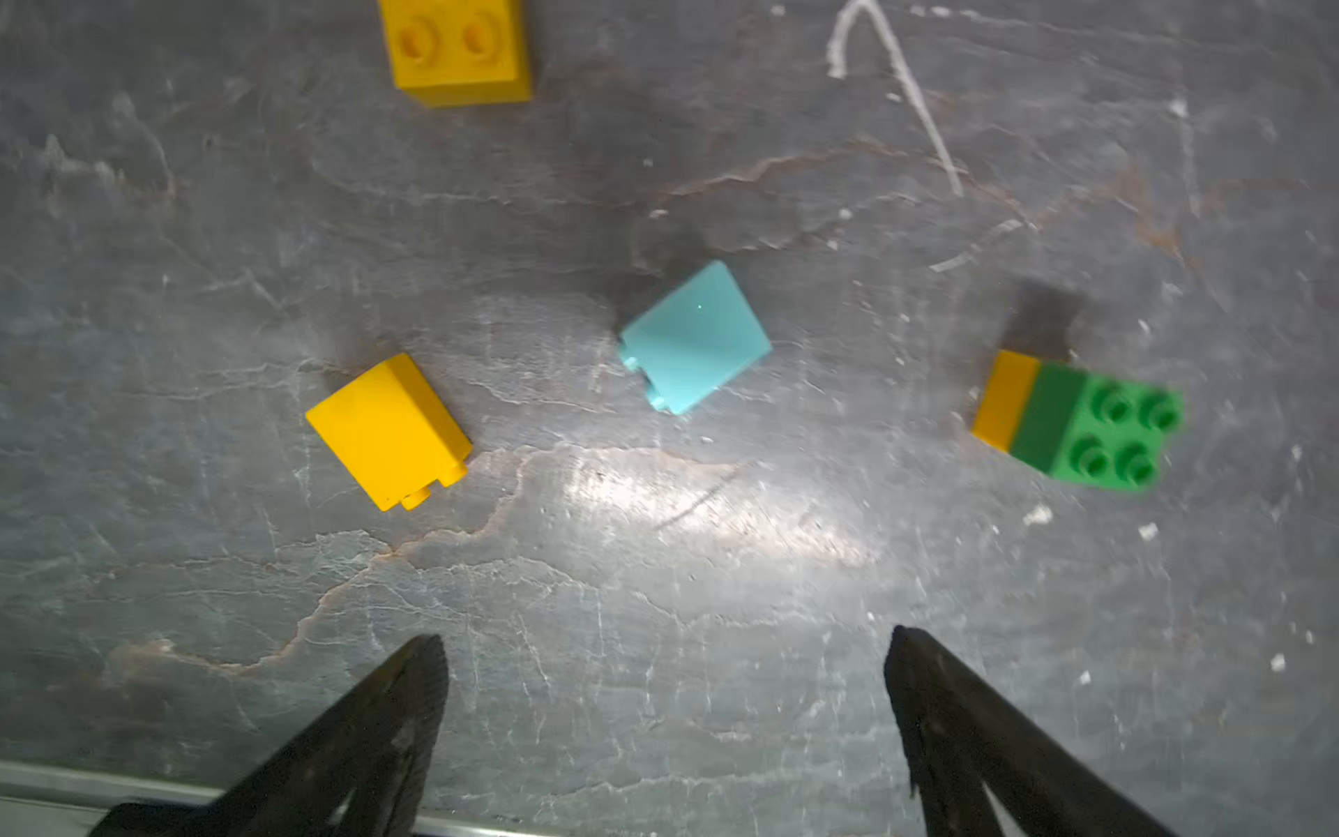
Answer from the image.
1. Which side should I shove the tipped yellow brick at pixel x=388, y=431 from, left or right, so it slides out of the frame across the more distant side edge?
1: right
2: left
2
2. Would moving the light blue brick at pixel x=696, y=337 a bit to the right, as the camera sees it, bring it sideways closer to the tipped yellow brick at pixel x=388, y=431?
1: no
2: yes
1
